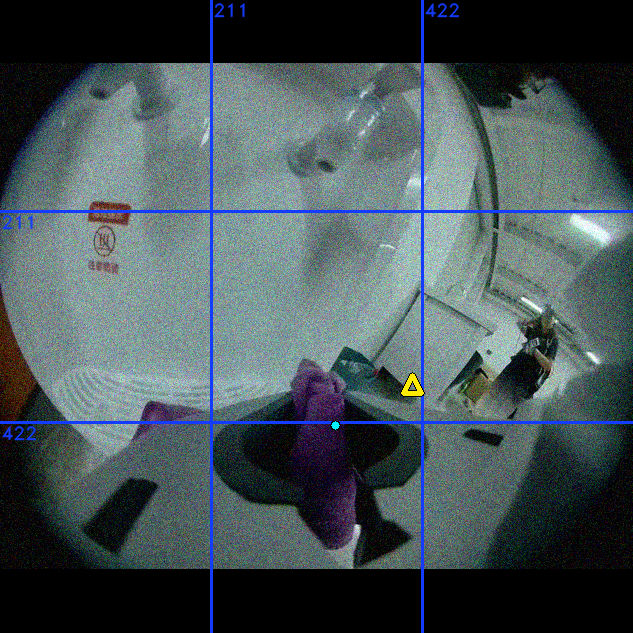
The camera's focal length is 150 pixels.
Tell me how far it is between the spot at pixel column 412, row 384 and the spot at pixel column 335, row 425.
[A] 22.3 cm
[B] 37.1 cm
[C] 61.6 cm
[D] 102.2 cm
[D]
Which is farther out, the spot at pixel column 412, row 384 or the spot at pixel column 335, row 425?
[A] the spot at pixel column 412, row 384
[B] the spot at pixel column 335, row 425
[A]
